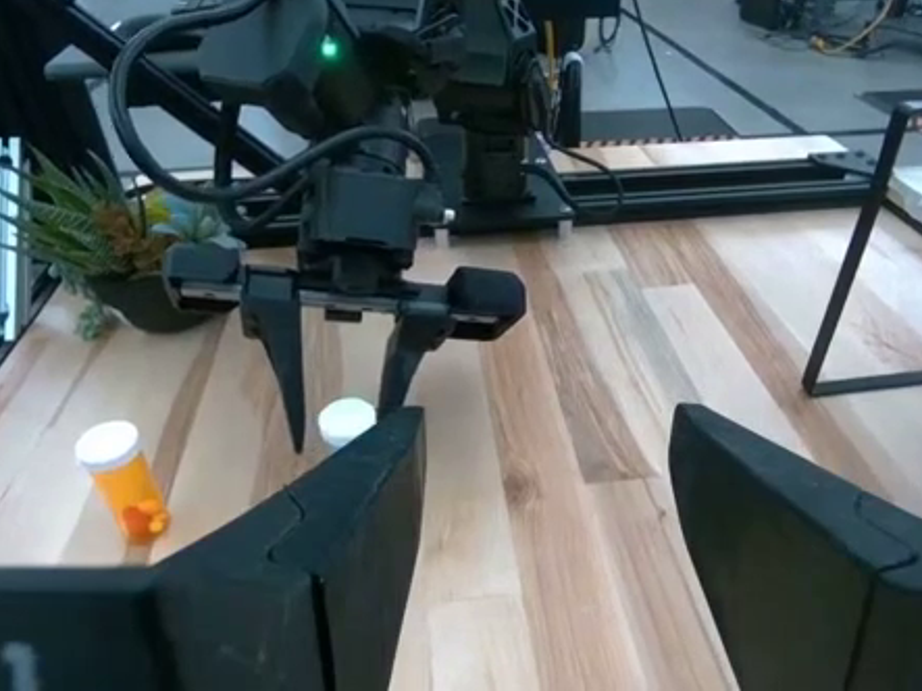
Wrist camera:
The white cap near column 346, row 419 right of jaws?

No

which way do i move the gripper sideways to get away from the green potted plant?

Right

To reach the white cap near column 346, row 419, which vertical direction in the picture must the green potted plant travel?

Down

